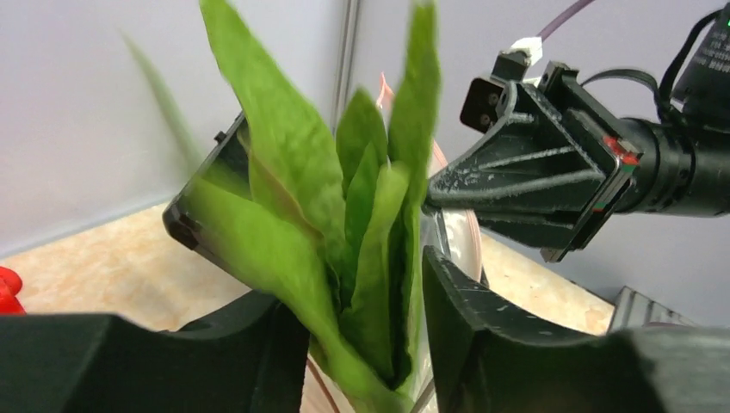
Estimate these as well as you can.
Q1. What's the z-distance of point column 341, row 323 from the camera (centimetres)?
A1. About 11.7 cm.

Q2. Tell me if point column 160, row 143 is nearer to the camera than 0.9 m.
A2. yep

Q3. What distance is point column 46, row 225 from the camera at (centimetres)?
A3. It's 56.4 cm away.

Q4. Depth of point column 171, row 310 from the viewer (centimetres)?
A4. It's 49.0 cm away.

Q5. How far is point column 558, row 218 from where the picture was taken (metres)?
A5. Point column 558, row 218 sits about 0.188 m away.

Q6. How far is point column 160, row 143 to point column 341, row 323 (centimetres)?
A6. I get 65.6 cm.

